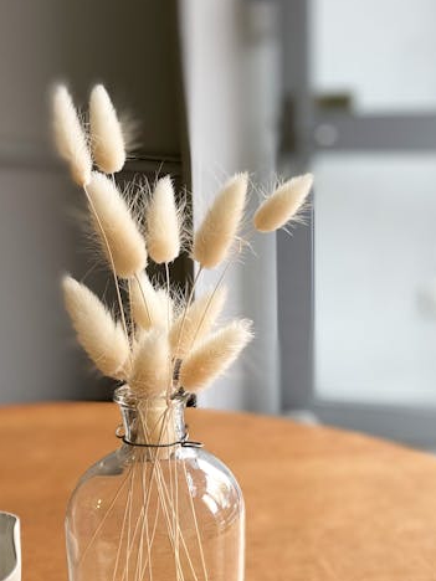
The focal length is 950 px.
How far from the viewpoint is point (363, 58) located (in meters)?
2.47

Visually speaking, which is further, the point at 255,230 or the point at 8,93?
the point at 8,93

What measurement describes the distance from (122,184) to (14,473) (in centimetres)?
50

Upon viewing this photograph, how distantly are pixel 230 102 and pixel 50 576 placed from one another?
139 centimetres

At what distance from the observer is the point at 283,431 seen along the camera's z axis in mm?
1027

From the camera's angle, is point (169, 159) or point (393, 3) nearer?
point (169, 159)

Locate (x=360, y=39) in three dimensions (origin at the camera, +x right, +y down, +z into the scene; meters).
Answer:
(0.37, -0.66, 2.46)

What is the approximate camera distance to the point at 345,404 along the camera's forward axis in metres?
2.57

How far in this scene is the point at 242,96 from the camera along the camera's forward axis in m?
2.08

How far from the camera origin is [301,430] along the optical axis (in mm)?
1028

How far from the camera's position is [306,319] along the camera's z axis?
68 cm

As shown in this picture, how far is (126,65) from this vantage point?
255 centimetres

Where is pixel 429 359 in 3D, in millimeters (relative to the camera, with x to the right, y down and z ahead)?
(587, 191, 2635)

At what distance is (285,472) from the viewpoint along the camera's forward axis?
0.93 metres

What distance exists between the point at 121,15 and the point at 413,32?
769 millimetres

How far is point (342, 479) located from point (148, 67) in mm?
1703

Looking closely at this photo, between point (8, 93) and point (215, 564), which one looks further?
point (8, 93)

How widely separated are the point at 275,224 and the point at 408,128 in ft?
6.47

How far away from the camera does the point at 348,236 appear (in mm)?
2562

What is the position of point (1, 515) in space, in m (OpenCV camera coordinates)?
(-0.15, 0.15, 0.65)

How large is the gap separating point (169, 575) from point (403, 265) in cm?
213
